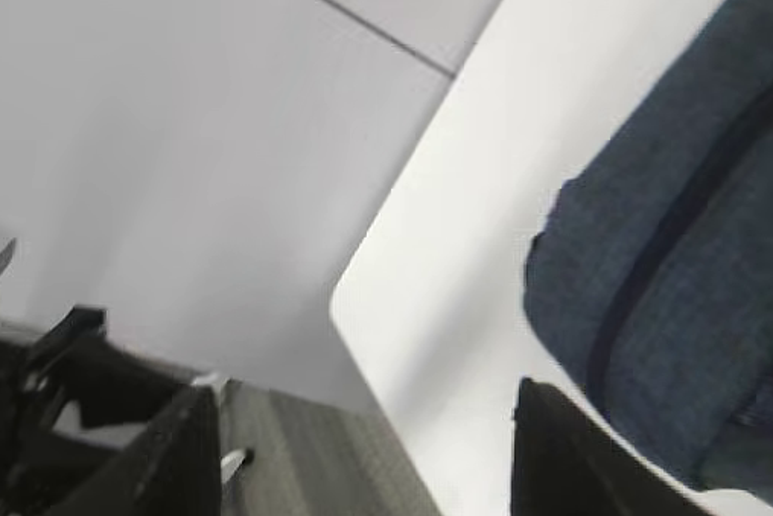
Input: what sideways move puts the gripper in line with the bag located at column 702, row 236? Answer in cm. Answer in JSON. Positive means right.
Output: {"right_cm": 11.3}
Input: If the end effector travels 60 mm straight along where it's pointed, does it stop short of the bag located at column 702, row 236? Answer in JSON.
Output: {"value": true}
